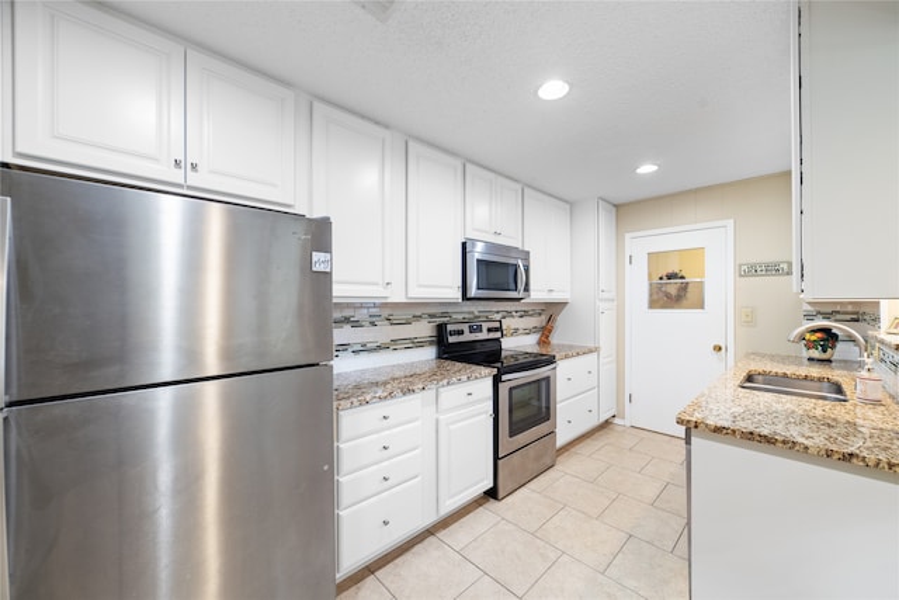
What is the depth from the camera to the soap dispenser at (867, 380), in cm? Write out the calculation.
Edges: (868, 356), (868, 403)
Physical span parallel to the image plane ~ 18.3 cm
Span in the image = 403 - 356 = 47 px
Focal length ~ 350 px
Distance from the camera = focal length * physical span / span in the image = 350 * 18.3 / 47 = 136.3 cm
